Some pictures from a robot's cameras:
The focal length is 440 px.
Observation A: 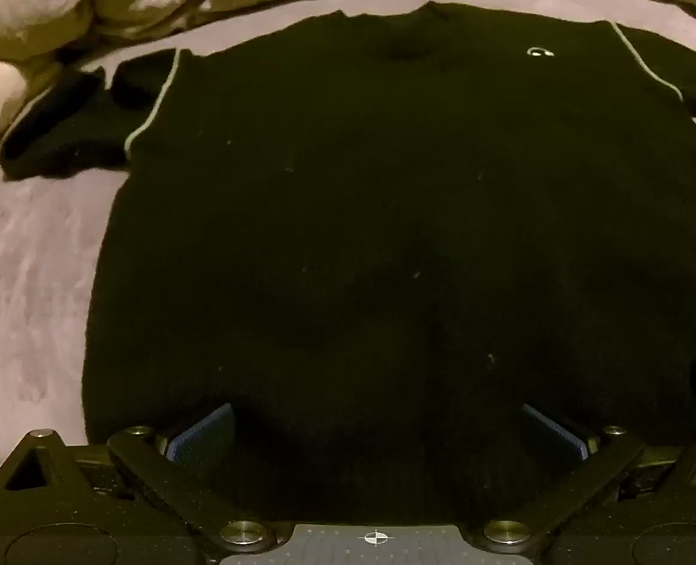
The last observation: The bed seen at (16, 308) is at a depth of 33.7 cm.
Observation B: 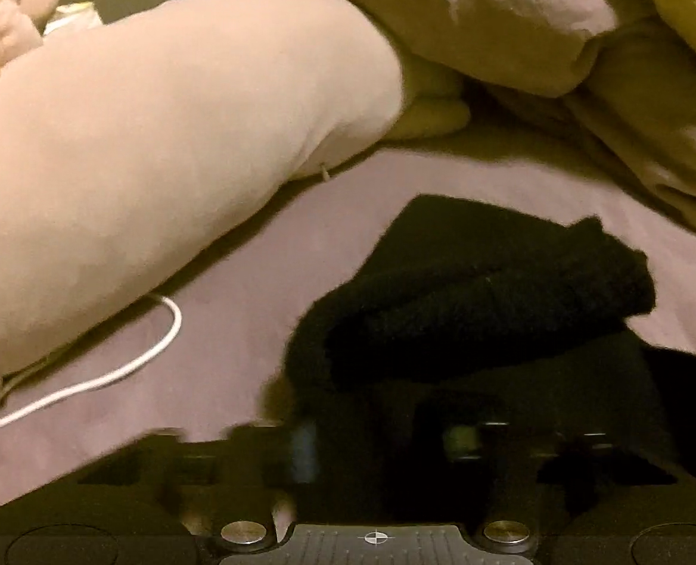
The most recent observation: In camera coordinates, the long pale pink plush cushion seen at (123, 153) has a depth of 15.3 cm.
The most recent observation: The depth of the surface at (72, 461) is 14.1 cm.
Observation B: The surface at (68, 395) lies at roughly 16.2 cm from the camera.
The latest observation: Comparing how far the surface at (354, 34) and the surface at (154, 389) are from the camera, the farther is the surface at (354, 34).
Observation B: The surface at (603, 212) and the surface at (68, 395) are 34.6 cm apart.
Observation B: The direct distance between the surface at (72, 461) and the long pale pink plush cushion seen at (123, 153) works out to 12.2 cm.
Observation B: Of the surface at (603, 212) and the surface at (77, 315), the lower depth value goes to the surface at (77, 315).
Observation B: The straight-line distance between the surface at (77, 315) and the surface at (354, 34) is 22.9 cm.
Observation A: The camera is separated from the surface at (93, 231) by 36.6 cm.
